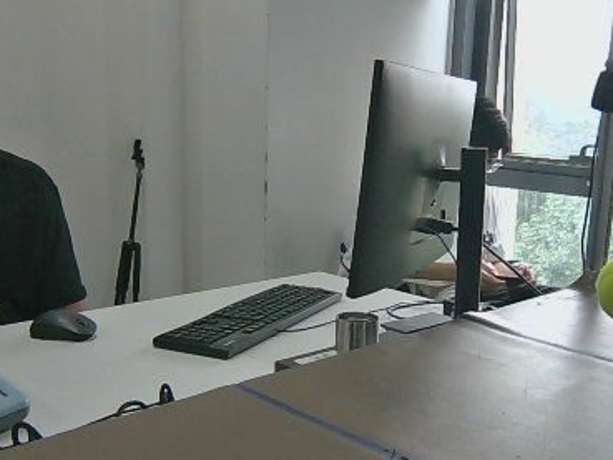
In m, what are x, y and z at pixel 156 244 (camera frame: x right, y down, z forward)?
(-0.527, 0.056, 2.809)

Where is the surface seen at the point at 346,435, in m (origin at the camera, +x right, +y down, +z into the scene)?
(0.035, 0.185, 0.684)

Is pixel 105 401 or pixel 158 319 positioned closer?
pixel 105 401

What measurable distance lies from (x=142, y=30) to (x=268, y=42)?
0.508 metres

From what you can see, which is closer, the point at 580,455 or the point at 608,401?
the point at 580,455

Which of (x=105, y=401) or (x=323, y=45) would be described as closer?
(x=105, y=401)

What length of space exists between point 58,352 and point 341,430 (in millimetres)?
656

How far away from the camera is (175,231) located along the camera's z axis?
2775mm

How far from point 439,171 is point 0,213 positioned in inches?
31.58

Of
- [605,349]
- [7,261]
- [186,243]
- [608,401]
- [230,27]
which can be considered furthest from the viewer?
[186,243]

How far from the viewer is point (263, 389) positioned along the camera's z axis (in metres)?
0.799

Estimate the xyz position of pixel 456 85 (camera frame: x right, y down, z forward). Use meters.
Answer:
(0.255, -0.246, 1.323)

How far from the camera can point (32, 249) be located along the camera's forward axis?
149.9 cm

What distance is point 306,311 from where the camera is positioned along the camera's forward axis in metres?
1.432

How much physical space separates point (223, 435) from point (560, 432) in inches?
12.29

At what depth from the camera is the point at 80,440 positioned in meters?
0.669

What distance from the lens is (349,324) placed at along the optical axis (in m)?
0.994

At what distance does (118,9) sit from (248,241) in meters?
0.906

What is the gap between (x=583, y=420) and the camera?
2.374 ft

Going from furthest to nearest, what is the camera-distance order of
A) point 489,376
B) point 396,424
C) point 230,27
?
point 230,27
point 489,376
point 396,424

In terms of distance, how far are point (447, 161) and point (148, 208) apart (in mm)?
1689

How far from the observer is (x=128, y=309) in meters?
1.482

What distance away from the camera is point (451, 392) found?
2.612ft
